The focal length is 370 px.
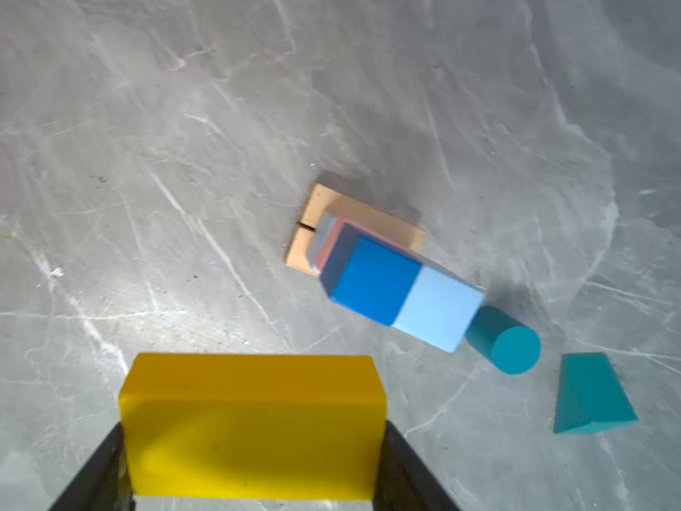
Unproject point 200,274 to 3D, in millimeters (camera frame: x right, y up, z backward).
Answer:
(-95, -12, -235)

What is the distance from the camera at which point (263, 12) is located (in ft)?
0.687

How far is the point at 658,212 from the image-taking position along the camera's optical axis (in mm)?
296

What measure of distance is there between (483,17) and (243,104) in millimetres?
153

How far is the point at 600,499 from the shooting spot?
0.342 metres

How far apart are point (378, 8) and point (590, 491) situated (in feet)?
1.179

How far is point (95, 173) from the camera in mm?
205

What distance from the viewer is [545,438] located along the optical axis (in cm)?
32.0

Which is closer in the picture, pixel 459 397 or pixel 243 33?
pixel 243 33

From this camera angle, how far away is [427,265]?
16.7 cm

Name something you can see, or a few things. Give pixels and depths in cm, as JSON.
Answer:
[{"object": "teal prism", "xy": [592, 394], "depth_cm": 29.6}, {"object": "yellow bar", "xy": [253, 424], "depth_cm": 8.3}, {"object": "teal cylinder", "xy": [507, 340], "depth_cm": 25.8}]

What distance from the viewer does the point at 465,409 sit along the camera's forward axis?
0.301 metres

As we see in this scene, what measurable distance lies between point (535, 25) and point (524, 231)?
119mm

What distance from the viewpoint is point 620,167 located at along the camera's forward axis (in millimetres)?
283

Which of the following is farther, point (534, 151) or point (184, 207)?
point (534, 151)

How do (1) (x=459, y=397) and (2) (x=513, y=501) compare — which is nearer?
(1) (x=459, y=397)

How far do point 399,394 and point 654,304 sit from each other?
0.181 m

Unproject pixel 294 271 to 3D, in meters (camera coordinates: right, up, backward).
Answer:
(-0.033, -0.009, -0.249)
